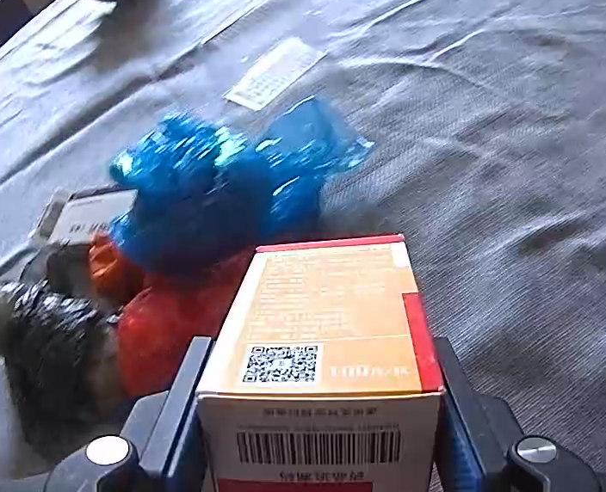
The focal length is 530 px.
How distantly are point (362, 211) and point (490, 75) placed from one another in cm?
12.3

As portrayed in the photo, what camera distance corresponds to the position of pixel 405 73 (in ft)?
1.06

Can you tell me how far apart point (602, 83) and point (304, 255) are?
23.3 cm

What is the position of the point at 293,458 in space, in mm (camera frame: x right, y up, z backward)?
(-2, -41, -96)

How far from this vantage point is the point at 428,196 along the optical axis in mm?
264

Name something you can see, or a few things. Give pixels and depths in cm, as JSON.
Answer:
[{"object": "dark bag", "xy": [54, 340], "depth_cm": 23.8}, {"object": "blue plastic bag", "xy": [222, 185], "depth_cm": 21.1}, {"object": "red bag", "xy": [166, 322], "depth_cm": 21.5}, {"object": "round grey table", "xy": [532, 142], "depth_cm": 26.2}]

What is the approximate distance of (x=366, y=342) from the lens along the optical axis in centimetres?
10.6

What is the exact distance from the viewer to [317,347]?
0.11 metres

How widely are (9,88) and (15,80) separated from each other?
0.040 feet

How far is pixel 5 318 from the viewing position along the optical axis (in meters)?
0.25

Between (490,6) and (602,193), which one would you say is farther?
(490,6)

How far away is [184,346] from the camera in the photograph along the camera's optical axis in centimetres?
21.2

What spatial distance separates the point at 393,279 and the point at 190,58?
1.142ft

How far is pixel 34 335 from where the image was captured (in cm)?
24.1

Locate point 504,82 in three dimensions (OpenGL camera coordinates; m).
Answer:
(0.121, 0.098, -0.291)

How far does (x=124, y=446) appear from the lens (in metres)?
0.08

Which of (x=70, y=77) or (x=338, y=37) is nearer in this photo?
(x=338, y=37)

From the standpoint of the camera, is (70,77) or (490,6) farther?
(70,77)
